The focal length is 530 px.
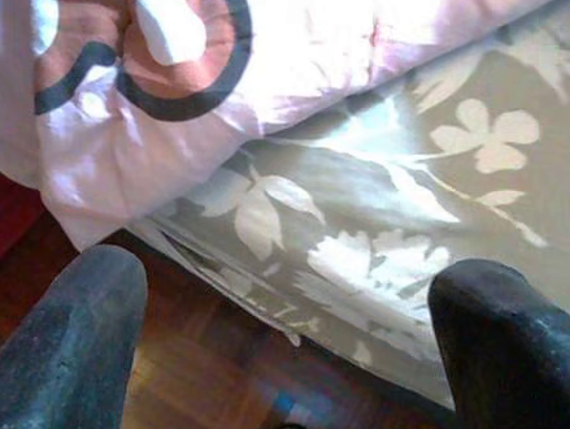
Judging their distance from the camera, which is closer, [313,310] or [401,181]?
[401,181]

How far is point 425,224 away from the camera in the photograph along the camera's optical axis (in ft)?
0.938

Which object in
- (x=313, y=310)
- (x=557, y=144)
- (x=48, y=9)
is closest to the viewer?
(x=48, y=9)

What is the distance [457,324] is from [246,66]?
0.185 m

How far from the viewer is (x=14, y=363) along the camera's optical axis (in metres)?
0.060

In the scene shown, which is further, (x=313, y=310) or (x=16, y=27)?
(x=313, y=310)

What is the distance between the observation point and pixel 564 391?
6.3 cm

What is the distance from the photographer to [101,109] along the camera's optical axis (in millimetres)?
253

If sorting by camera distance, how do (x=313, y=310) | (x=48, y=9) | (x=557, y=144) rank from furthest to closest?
(x=313, y=310) > (x=557, y=144) > (x=48, y=9)

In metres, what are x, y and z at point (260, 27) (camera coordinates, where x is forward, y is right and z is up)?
(0.251, -0.012, 0.087)

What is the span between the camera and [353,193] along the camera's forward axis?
28.7 cm

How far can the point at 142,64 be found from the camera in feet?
0.812

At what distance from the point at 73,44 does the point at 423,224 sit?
199 millimetres

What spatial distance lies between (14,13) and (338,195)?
0.193m

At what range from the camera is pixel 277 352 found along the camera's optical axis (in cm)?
68.8

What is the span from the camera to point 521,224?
28.0 centimetres

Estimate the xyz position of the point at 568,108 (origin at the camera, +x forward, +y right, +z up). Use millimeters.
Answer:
(293, 150, 56)

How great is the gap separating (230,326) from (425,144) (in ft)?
1.553

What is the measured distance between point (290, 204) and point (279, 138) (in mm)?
38

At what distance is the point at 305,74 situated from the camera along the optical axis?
0.253 meters

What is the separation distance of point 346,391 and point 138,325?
63.5 cm

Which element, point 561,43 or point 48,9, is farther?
point 561,43

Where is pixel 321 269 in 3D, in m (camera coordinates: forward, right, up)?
(0.306, 0.020, -0.032)
